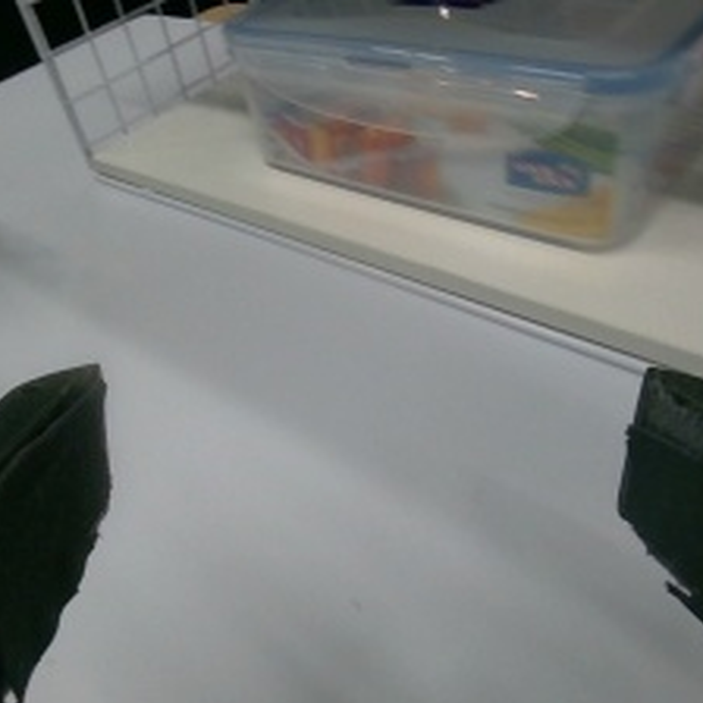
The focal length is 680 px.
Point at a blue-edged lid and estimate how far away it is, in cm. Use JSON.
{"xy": [610, 42], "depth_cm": 21.1}
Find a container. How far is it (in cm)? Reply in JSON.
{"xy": [503, 114], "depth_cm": 22.7}
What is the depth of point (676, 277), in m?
0.233
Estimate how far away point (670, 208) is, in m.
0.261
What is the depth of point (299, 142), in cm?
31.1
